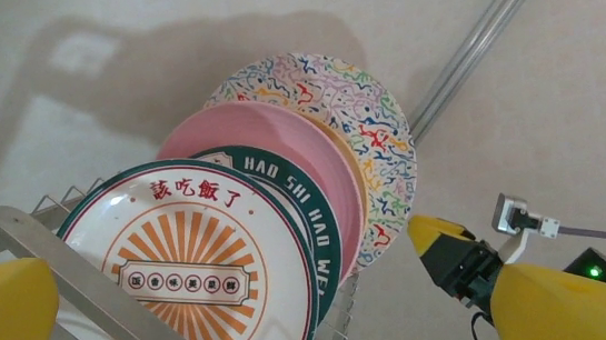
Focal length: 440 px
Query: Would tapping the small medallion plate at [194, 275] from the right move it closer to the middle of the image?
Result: no
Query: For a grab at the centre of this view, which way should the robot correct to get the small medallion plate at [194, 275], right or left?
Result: left
